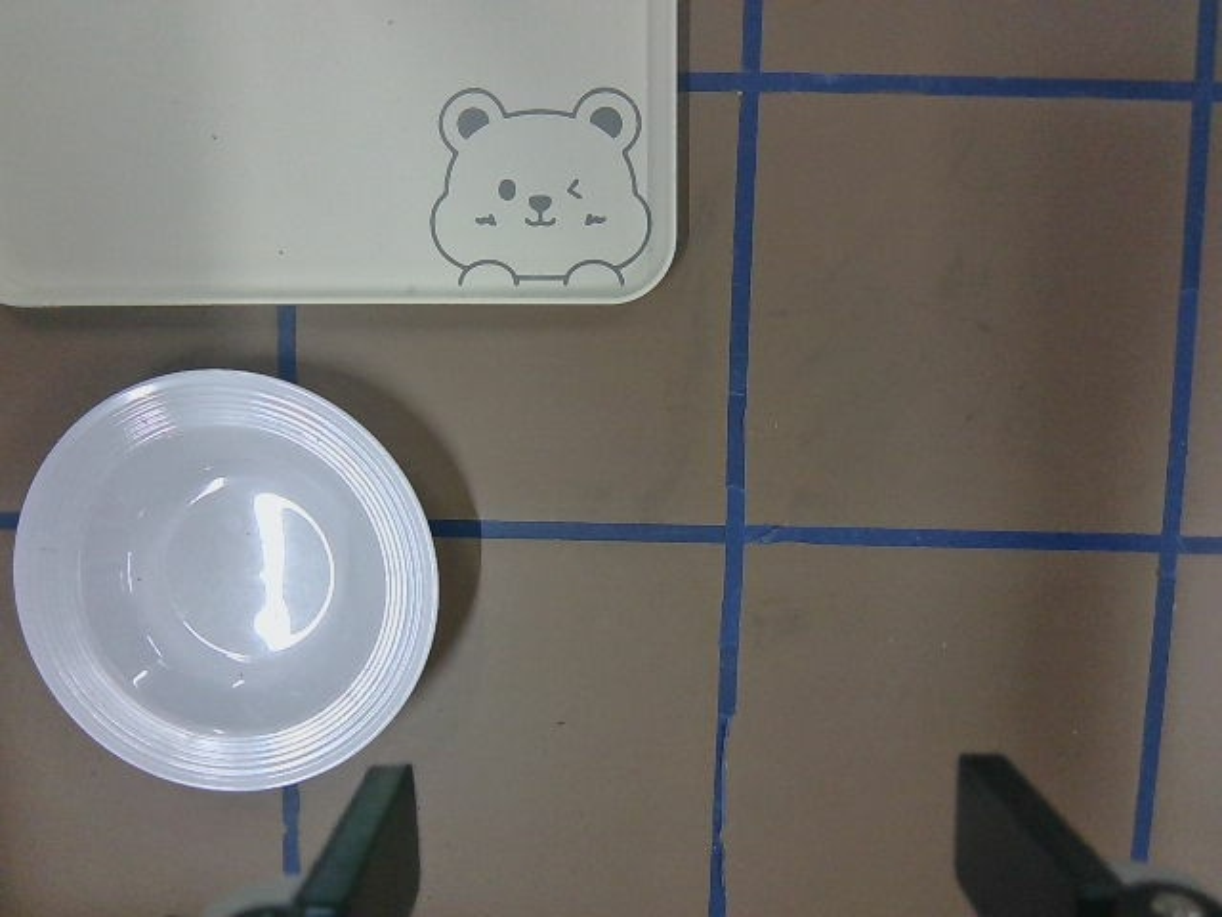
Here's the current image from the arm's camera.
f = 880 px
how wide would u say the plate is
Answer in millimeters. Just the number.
223

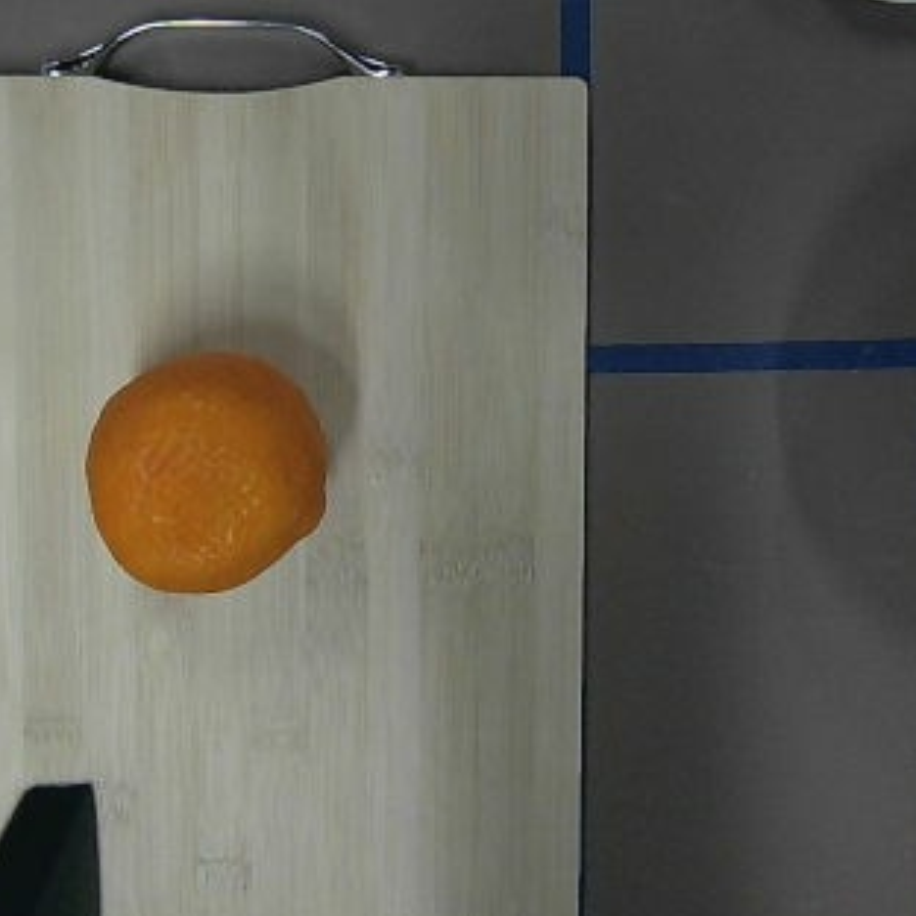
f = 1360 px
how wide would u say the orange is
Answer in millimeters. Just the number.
73

